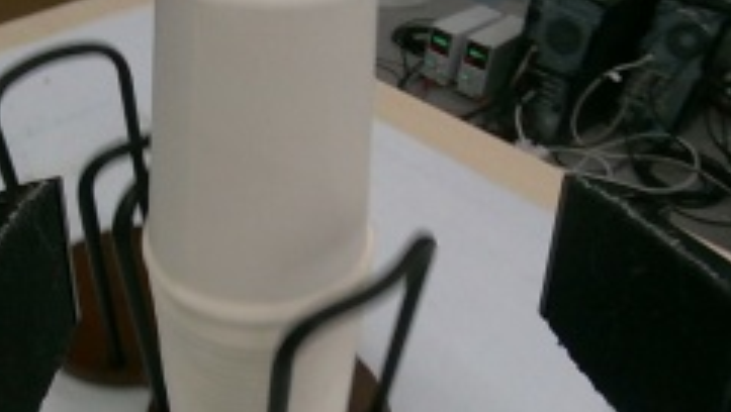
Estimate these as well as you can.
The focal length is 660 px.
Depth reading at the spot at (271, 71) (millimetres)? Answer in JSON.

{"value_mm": 150}

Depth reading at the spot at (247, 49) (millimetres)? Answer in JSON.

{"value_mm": 147}

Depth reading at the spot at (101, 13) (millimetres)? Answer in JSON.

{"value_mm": 630}

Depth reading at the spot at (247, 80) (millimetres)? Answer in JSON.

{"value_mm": 151}

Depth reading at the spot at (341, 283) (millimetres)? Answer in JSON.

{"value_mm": 198}

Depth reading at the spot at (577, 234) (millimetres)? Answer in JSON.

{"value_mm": 104}

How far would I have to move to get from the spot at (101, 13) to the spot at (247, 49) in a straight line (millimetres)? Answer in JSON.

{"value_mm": 559}

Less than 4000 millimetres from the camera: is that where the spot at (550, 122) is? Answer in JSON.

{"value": true}

